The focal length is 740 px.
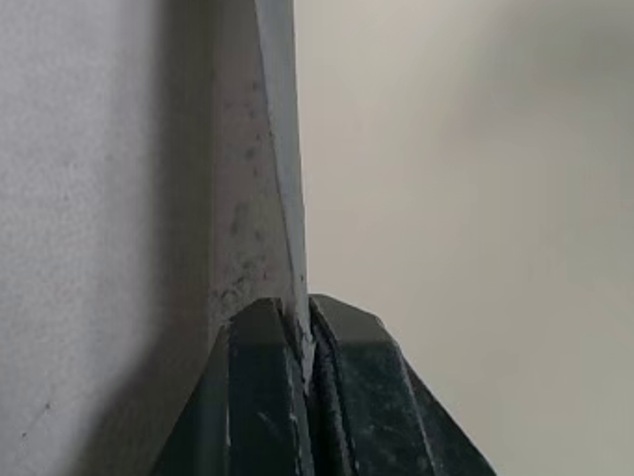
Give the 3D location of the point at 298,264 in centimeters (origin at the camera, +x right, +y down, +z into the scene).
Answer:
(-0.2, 0.3, 8.4)

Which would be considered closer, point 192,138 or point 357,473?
point 357,473

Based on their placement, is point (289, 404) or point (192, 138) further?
point (192, 138)

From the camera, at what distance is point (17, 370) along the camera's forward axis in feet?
0.297

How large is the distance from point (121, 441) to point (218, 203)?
0.038 metres

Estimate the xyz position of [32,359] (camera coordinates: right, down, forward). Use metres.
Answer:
(-0.037, 0.016, 0.092)

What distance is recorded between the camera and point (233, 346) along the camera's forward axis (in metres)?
0.074

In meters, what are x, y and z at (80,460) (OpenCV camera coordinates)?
(-0.028, 0.027, 0.085)

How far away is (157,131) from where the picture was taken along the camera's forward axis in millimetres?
118

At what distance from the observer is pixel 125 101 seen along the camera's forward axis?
0.120 metres

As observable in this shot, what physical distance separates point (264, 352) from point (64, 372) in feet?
0.114

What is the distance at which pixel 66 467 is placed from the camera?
0.276ft

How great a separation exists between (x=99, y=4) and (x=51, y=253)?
51 millimetres

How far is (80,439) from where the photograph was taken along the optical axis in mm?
87

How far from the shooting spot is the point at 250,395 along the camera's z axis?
68 millimetres

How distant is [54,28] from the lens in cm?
12.2

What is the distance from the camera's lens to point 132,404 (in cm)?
9.2

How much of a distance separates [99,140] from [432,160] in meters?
0.061
